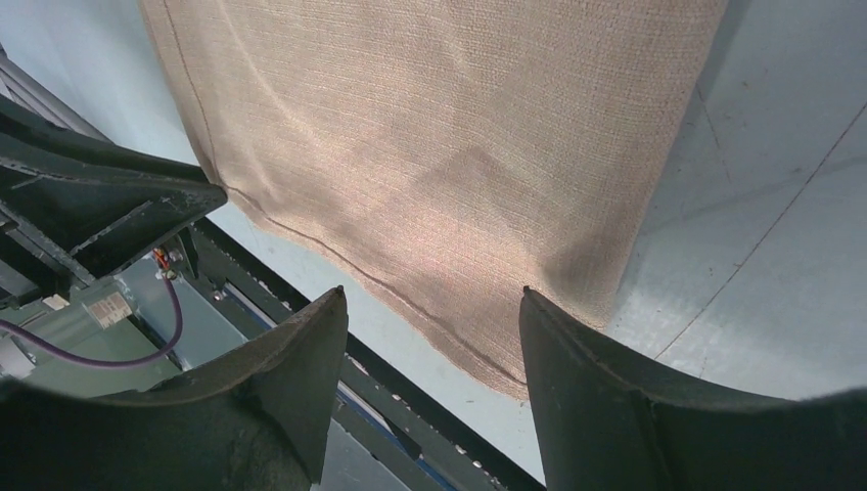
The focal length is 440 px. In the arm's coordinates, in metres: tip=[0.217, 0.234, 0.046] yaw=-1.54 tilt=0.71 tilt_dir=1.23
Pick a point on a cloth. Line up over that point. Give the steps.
Cloth: pixel (435, 135)
Going straight down, the gripper lands at: (480, 254)
Offset right in the picture ≈ -0.023 m
Offset up in the picture ≈ 0.042 m
Picture right, in the arm's axes = (cos(yaw), sin(yaw)) = (cos(-1.54), sin(-1.54)) = (0.031, -1.000)
Picture up, in the arm's axes = (-sin(yaw), cos(yaw)) = (1.000, 0.031)
Move = offset right × picture right + offset up × picture up = -0.023 × (0.031, -1.000) + 0.042 × (1.000, 0.031) = (0.041, 0.024) m
Goal = tip + move = (0.217, 0.234) + (0.041, 0.024) = (0.258, 0.258) m
Length of the move = √(0.041² + 0.024²) = 0.048 m
Lined up to begin with (within 0.02 m)? 0.048 ≥ 0.02, so no
